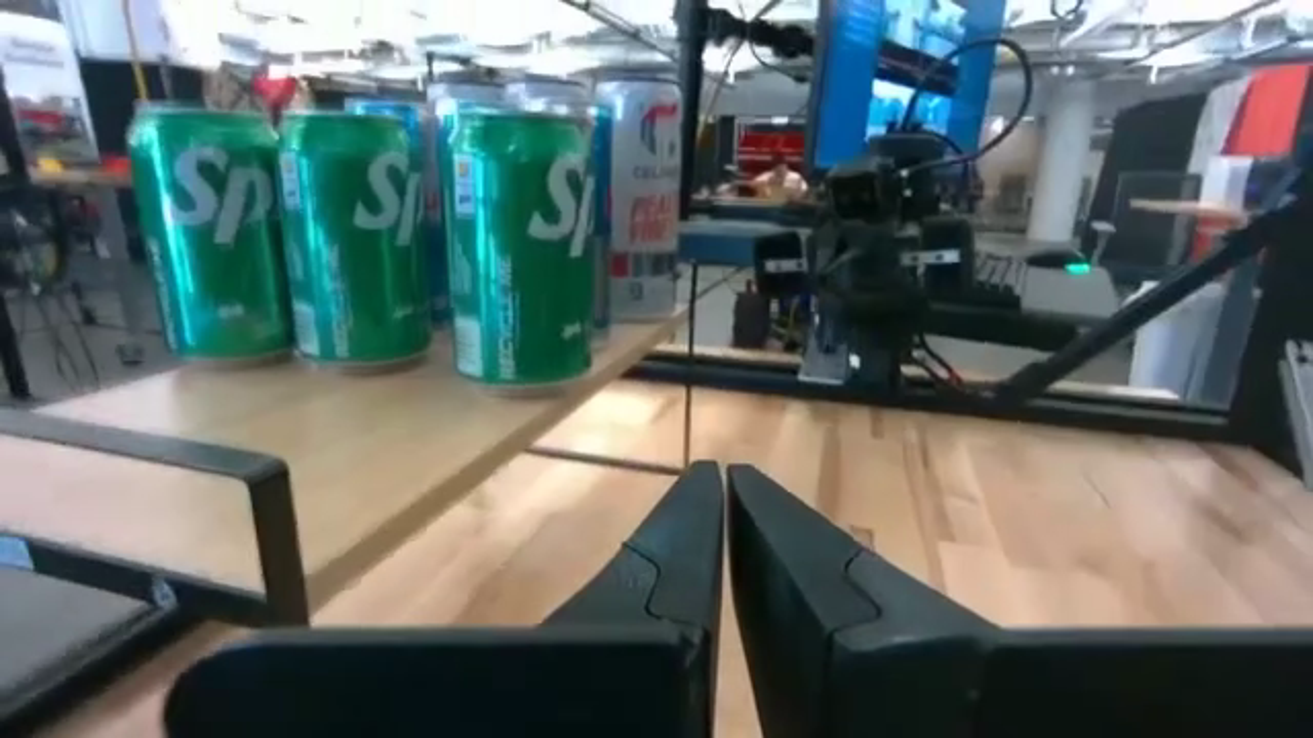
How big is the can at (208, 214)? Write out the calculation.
Real size ≈ 11.6 cm
Opposite edges: (199, 108), (221, 362)
Size in pixels = √((221 - 199)² + (362 - 108)²) = 255 px
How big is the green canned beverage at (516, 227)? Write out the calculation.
Real size ≈ 11.5 cm
Opposite edges: (516, 111), (516, 386)
Size in pixels = 386 - 111 = 275 px
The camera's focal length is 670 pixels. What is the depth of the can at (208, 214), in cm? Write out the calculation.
Depth = focal length × real size / size in pixels = 670 × 11.6 / 255 = 30.5 cm
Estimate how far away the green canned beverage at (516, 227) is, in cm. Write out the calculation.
Depth = focal length × real size / size in pixels = 670 × 11.5 / 275 = 28.0 cm
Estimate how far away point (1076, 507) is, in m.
0.519
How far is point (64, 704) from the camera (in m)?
0.307
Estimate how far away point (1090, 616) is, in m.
0.392
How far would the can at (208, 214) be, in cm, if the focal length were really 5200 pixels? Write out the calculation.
Depth = focal length × real size / size in pixels = 5200 × 11.6 / 255 = 236.5 cm
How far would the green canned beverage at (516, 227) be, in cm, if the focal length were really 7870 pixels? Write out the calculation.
Depth = focal length × real size / size in pixels = 7870 × 11.5 / 275 = 329.1 cm
